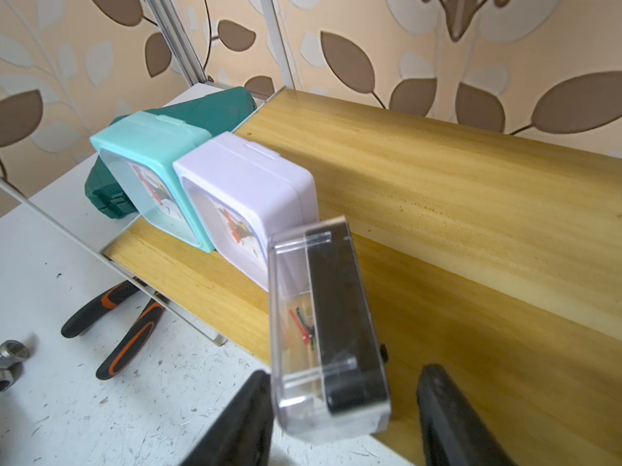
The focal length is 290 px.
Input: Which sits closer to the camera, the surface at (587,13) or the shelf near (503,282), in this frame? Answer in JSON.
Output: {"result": "shelf near (503,282)"}
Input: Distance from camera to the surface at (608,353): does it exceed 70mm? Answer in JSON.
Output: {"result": true}
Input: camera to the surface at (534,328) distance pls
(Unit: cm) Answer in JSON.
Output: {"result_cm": 12.4}
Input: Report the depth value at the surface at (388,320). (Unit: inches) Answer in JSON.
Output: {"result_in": 5.6}
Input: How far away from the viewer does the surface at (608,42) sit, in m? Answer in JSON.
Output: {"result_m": 0.265}
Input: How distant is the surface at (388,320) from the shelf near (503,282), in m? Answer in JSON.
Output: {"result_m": 0.062}
